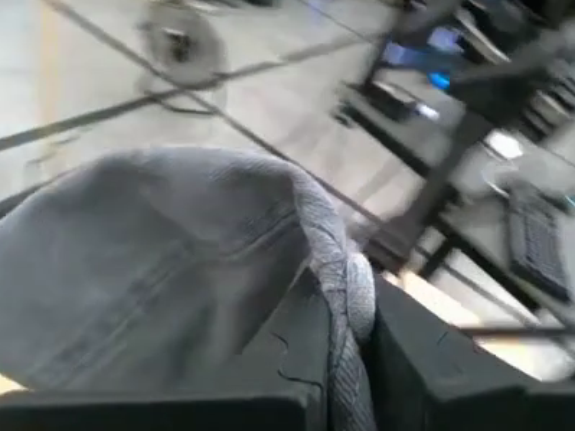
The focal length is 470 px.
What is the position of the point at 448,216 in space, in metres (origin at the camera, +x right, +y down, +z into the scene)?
(0.382, 0.003, 1.100)

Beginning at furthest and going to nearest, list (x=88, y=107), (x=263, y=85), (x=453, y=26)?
(x=263, y=85) → (x=88, y=107) → (x=453, y=26)

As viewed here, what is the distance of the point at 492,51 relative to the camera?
0.364m

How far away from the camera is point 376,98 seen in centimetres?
122.7

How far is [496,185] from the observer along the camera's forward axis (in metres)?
1.145

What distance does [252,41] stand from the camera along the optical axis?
4.357 metres

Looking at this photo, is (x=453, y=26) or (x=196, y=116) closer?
(x=453, y=26)

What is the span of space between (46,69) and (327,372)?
310.2cm

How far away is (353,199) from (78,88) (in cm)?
176.9

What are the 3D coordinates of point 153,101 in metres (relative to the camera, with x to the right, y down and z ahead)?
(-0.838, -0.713, 2.907)

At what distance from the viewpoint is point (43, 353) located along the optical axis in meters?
0.141

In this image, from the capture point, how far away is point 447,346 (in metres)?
0.068

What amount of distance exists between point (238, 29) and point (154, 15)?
179.4 cm

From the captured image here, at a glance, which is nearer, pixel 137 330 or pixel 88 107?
pixel 137 330

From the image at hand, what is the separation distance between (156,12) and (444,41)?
109.26 inches

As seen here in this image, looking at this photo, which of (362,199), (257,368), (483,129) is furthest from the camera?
(362,199)

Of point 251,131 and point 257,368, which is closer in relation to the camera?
point 257,368

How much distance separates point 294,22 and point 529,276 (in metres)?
4.968

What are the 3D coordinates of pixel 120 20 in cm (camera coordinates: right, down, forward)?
(-128.5, -149.6, 354.4)

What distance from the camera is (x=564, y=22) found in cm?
33.4

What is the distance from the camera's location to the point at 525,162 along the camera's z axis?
132.3 centimetres

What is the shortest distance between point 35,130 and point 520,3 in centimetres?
238.3

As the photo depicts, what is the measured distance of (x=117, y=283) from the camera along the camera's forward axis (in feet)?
0.467
